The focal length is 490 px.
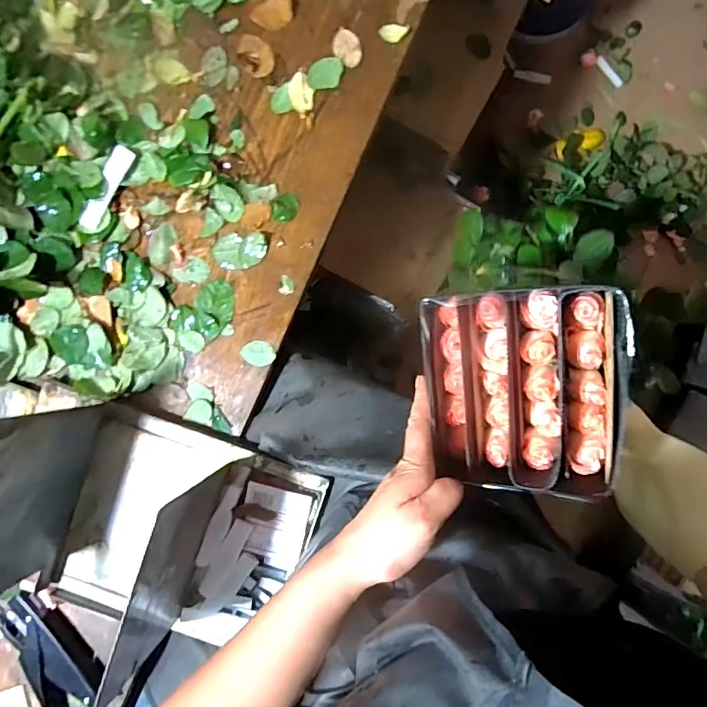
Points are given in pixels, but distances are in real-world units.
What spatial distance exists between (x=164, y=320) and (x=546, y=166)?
1090 millimetres

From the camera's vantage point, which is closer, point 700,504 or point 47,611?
point 700,504

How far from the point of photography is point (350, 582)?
1.058 feet

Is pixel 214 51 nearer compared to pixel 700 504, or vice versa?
pixel 700 504

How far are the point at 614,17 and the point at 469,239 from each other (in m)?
0.985

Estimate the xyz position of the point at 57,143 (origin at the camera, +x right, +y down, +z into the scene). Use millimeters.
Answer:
(-307, -215, 542)

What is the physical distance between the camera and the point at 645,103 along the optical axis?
121.9cm

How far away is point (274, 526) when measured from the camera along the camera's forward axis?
20.05 inches

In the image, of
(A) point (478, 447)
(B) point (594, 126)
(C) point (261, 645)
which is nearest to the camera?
(C) point (261, 645)

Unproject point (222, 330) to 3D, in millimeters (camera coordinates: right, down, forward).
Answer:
(-140, -22, 538)

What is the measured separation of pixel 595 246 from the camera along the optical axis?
1.743 ft

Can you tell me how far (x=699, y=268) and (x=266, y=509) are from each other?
1.221 meters

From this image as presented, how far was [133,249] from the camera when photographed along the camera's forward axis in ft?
1.796

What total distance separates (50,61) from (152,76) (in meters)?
0.100

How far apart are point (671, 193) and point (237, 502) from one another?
119.3cm

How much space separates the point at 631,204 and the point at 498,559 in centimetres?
114.1

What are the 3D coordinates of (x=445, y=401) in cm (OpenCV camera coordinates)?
(7.9, 4.3, 40.4)

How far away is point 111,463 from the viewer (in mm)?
535

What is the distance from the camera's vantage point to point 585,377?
35.3 cm

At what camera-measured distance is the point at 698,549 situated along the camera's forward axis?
0.365 metres

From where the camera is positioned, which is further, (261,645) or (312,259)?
(312,259)

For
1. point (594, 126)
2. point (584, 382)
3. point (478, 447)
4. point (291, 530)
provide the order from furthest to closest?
point (594, 126) > point (291, 530) > point (478, 447) > point (584, 382)

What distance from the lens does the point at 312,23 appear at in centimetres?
52.9
